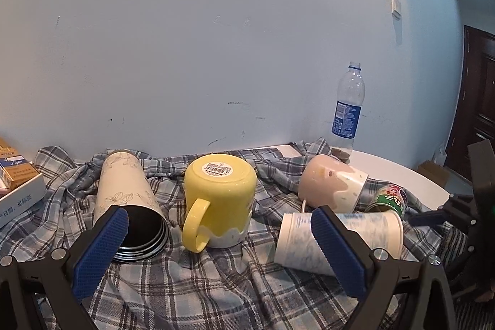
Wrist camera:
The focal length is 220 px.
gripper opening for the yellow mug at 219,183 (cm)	7.2
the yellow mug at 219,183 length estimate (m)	0.115
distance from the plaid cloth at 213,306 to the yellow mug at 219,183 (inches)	5.0
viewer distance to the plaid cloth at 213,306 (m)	0.168
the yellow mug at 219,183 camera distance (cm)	22.2
